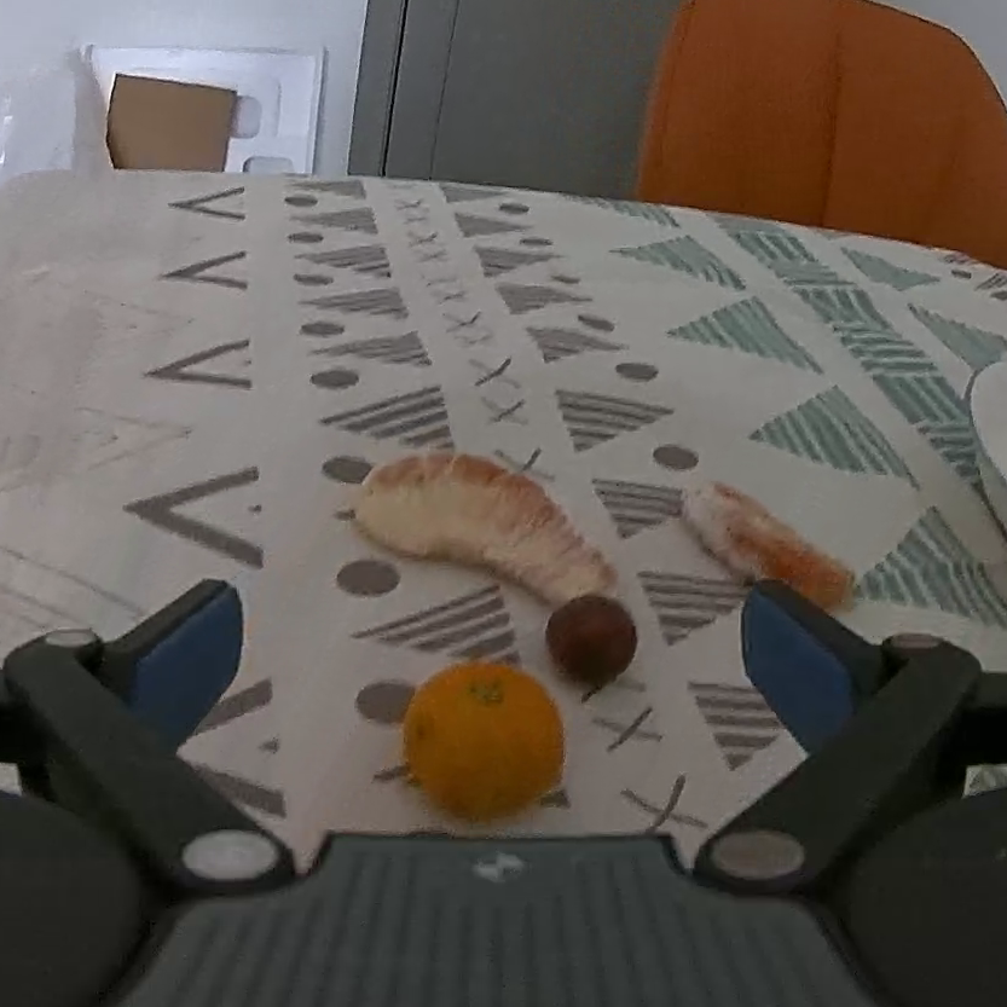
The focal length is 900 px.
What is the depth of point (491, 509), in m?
0.281
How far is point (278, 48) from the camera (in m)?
1.593
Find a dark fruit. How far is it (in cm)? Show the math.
Location: (591, 637)
Endpoints: (551, 662), (634, 621)
Size in pixels = sqrt((634 - 551)^2 + (662 - 621)^2) = 93 px
Physical size: about 2.6 cm
Depth = focal length * physical size / size in pixels = 900 * 2.6 / 93 = 25.2 cm
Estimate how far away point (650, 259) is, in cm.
49.5
